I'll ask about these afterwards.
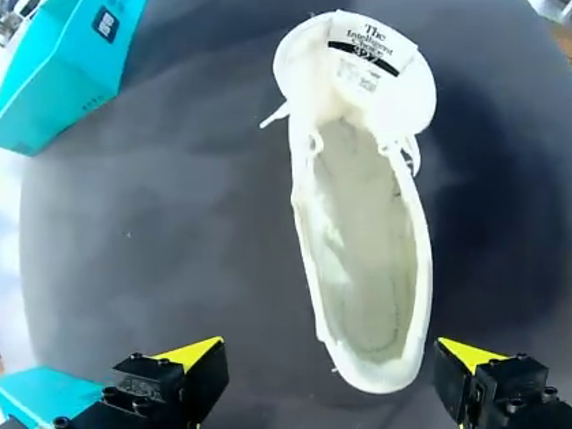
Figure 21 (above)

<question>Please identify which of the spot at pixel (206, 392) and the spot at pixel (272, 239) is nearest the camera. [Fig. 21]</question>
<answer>spot at pixel (206, 392)</answer>
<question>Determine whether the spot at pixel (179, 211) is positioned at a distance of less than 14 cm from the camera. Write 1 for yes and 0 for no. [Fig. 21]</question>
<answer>0</answer>
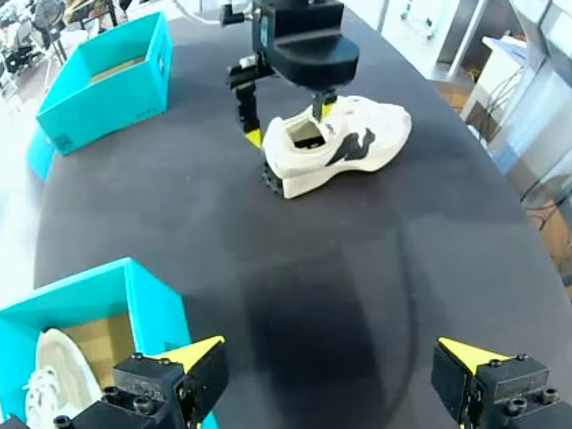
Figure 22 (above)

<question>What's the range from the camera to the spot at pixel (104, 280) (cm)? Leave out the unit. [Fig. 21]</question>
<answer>31.6</answer>
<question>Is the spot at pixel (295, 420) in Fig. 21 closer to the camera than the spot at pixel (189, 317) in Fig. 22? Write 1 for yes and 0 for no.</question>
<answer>1</answer>
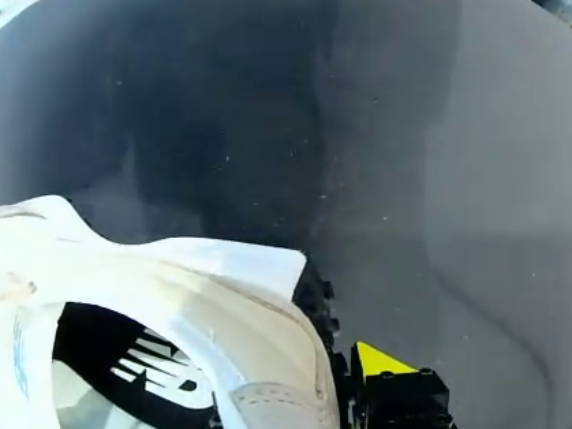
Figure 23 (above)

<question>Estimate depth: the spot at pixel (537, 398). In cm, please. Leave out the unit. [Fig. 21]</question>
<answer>4.0</answer>
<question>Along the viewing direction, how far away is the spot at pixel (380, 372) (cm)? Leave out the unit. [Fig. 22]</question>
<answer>32.1</answer>
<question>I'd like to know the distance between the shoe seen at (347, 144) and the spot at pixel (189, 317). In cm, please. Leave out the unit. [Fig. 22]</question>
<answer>33.6</answer>
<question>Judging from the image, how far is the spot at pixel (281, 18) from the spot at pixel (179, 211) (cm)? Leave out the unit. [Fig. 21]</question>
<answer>26.5</answer>
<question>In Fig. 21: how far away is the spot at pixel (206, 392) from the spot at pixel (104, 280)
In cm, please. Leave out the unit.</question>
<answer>31.1</answer>
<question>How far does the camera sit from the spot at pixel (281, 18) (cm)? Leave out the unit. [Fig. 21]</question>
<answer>30.9</answer>
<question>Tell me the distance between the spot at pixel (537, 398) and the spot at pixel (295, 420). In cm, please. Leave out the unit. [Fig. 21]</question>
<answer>26.2</answer>
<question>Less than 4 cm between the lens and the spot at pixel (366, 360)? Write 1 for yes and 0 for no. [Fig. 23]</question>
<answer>0</answer>
